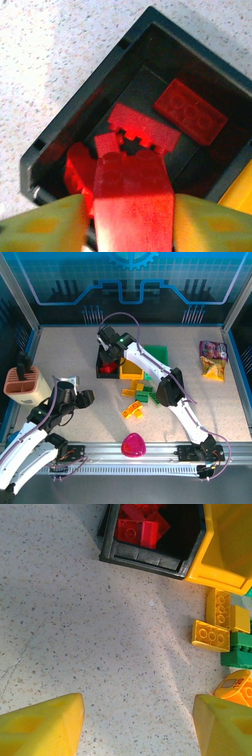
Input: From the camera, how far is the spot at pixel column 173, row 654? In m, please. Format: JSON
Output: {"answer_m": 0.279}
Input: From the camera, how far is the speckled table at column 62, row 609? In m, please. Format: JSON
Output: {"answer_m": 0.238}
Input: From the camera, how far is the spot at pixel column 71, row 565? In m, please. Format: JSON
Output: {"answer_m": 0.256}
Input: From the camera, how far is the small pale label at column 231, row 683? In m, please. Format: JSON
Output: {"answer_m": 0.275}
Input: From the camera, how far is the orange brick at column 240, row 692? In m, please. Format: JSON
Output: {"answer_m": 0.263}
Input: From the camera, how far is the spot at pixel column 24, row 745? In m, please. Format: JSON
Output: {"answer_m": 0.056}
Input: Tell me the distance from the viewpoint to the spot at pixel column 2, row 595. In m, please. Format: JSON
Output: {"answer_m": 0.219}
